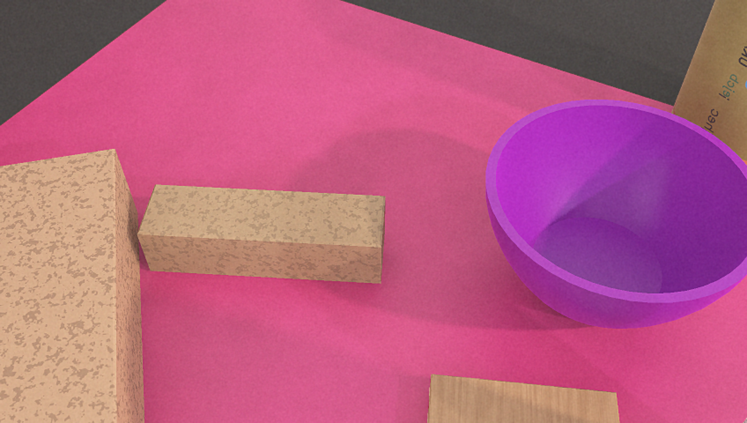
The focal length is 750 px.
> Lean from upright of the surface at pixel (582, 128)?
Approximately 14°
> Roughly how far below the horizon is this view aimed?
Approximately 48°
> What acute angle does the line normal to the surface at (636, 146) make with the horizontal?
Approximately 20°
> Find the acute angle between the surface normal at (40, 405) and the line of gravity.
Approximately 0°
